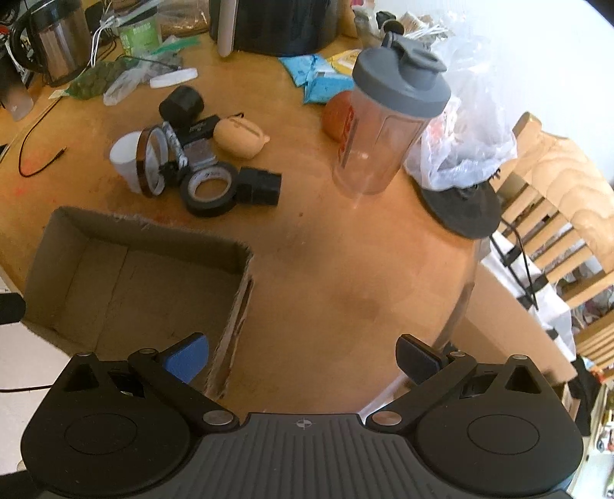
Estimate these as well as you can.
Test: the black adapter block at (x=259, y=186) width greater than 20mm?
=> Yes
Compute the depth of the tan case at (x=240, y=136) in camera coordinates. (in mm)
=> Approx. 319mm
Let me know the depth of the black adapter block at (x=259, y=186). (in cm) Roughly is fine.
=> Approx. 30cm
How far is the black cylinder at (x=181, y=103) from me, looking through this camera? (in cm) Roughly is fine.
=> Approx. 32cm
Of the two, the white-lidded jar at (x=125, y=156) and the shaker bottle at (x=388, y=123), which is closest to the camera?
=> The shaker bottle
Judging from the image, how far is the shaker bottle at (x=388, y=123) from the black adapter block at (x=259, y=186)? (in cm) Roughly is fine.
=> Approx. 15cm
